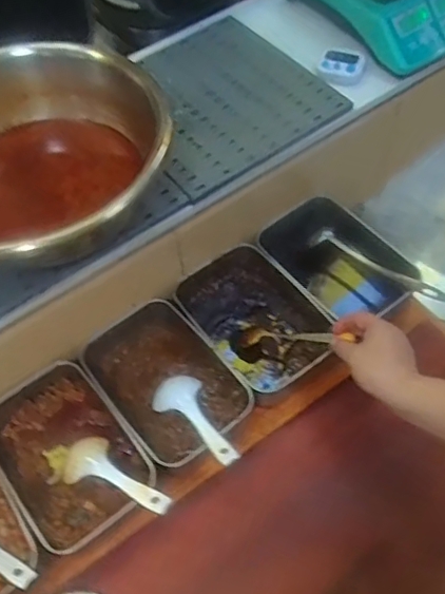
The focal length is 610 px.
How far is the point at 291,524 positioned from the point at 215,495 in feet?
0.325

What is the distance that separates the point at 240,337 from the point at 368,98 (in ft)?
1.327

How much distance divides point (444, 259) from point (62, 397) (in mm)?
656

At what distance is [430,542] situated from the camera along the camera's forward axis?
0.731 metres

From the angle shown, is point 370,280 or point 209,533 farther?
point 370,280

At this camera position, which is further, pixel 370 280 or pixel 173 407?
pixel 370 280

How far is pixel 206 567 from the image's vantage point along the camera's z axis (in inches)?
28.72

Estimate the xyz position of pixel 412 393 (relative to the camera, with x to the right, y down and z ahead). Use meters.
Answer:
(0.204, 0.103, 0.662)

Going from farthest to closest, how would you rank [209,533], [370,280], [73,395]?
1. [370,280]
2. [73,395]
3. [209,533]

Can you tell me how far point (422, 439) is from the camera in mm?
766

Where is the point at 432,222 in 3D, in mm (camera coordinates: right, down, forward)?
(352, -126, 1030)

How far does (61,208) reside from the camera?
0.738 meters

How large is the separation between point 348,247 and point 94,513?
520 mm

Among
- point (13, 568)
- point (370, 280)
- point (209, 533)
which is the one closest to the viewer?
point (13, 568)

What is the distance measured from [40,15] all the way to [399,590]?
87.7cm

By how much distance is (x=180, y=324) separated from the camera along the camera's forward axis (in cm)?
87.9

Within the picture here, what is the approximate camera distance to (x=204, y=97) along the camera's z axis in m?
0.888

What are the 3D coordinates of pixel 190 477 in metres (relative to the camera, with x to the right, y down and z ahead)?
(-0.041, 0.229, 0.780)

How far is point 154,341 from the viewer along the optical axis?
875mm

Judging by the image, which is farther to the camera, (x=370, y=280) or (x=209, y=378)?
(x=370, y=280)

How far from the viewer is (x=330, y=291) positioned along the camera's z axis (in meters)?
0.987

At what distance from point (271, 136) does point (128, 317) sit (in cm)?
32.5

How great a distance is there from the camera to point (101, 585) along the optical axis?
28.30 inches
